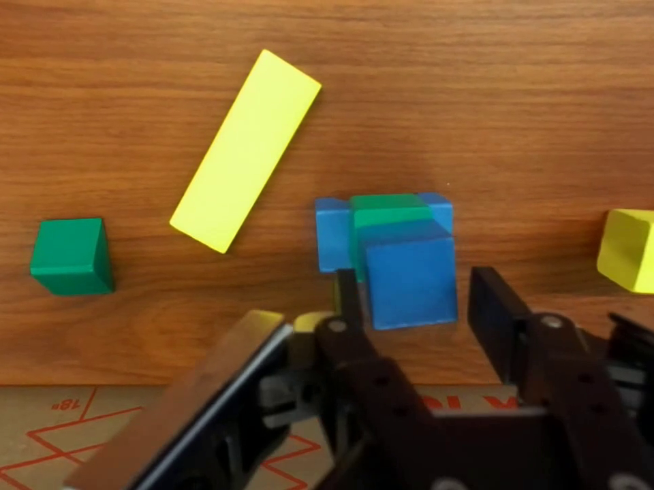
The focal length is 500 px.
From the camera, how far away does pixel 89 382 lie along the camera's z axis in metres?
0.270

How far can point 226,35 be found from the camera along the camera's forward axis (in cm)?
22.3

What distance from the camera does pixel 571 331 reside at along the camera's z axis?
0.404ft

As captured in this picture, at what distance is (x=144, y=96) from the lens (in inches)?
9.04

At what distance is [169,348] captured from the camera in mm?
264

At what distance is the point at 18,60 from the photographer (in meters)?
0.225

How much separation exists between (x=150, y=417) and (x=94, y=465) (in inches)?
0.49

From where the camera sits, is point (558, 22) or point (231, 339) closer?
point (231, 339)

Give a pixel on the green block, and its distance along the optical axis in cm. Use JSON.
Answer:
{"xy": [390, 207], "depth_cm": 19.0}

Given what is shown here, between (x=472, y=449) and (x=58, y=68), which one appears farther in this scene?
(x=58, y=68)

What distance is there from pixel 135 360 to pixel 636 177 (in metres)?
0.270

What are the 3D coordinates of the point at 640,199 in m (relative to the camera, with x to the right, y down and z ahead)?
(0.155, -0.022, 0.245)

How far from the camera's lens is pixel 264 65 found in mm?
212

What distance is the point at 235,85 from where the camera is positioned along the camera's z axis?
0.228 m

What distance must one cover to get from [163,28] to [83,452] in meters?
0.209

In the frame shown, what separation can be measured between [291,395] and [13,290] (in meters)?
0.204

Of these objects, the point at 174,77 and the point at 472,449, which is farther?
the point at 174,77

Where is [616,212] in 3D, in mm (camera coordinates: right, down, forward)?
(122, -14, 208)
